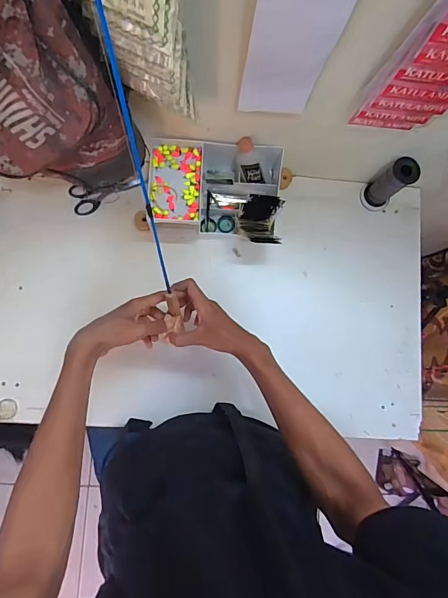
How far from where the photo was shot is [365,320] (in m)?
0.75

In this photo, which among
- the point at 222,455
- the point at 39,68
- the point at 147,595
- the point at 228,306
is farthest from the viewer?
the point at 228,306

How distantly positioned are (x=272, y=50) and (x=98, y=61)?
192 millimetres

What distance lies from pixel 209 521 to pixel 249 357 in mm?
224

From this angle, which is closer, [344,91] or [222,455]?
[222,455]

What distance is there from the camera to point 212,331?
0.56m

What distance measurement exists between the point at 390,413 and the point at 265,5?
2.198ft

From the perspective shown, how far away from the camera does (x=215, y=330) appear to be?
1.851 feet

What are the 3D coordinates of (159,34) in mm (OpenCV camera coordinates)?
(-58, -239, 344)

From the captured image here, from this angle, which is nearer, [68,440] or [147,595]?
[147,595]

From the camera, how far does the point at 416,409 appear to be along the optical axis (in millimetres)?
723

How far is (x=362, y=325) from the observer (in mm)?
751

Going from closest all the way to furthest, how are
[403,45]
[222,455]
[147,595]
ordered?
[147,595] < [403,45] < [222,455]

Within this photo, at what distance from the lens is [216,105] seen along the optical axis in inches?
22.30

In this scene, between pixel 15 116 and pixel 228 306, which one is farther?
pixel 228 306

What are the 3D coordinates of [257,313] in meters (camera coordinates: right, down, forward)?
(0.065, 0.028, 0.762)

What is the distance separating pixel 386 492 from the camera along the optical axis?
4.480 feet

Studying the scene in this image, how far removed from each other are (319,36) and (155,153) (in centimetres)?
33.8

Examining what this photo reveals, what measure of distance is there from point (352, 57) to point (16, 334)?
26.98 inches

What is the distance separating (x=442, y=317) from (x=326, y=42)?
1021 millimetres

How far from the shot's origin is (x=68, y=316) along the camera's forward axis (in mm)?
716

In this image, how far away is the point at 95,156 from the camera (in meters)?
0.52

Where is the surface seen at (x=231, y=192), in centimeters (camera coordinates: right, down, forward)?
(1.4, -19.7, 70.8)
